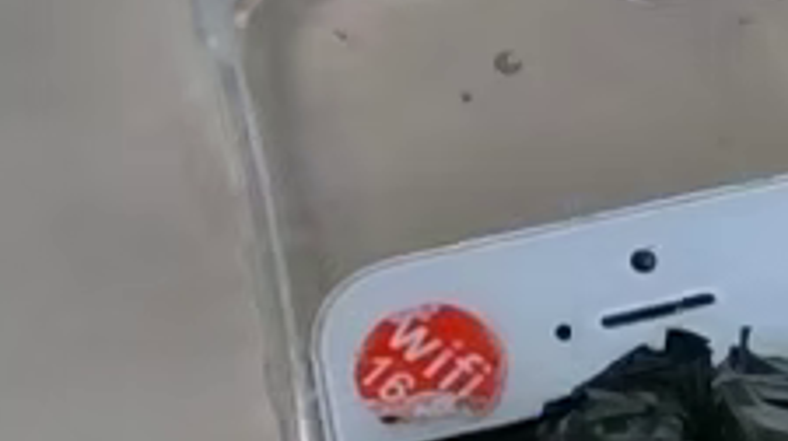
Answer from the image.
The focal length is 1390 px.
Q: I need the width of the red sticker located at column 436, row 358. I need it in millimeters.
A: Approximately 11 mm
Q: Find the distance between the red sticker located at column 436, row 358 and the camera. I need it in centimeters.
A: Approximately 10.6 cm
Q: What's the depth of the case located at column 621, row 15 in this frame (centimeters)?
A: Approximately 12.2 cm
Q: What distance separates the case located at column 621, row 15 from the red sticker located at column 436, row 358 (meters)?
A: Approximately 0.037 m
